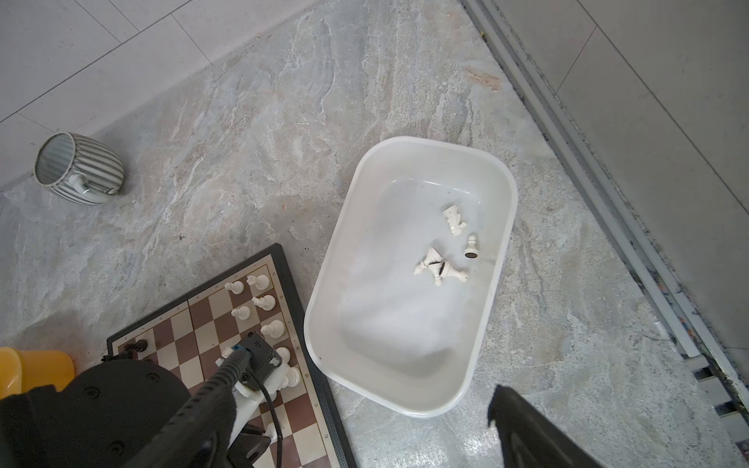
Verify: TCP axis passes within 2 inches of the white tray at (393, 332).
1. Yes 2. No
2.
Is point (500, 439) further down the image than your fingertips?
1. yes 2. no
1.
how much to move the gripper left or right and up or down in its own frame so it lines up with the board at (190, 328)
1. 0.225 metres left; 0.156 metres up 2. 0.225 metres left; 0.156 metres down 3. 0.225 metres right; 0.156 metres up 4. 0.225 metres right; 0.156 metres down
2.
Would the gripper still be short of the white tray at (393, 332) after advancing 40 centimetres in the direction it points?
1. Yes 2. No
2.
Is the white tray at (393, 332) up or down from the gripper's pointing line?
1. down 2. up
1.
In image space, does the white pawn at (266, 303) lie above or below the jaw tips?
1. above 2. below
1.
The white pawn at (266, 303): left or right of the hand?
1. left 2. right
1.
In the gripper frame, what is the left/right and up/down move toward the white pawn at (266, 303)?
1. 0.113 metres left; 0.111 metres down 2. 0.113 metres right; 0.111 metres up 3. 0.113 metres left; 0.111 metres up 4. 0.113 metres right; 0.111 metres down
1.
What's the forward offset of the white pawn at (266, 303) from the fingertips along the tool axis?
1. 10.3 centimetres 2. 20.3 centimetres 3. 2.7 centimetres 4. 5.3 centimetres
2.
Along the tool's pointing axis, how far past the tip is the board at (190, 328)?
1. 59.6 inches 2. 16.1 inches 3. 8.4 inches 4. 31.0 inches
3.
